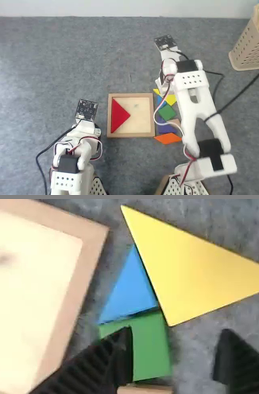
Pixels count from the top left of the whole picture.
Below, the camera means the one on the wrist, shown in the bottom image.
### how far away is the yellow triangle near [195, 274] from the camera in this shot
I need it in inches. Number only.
7.2

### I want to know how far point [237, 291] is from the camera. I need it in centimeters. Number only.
18.5

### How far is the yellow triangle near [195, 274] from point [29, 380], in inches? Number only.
4.3

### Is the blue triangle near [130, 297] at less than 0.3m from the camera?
Yep.

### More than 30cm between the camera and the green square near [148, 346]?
Nope.

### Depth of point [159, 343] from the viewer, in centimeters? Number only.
19.3

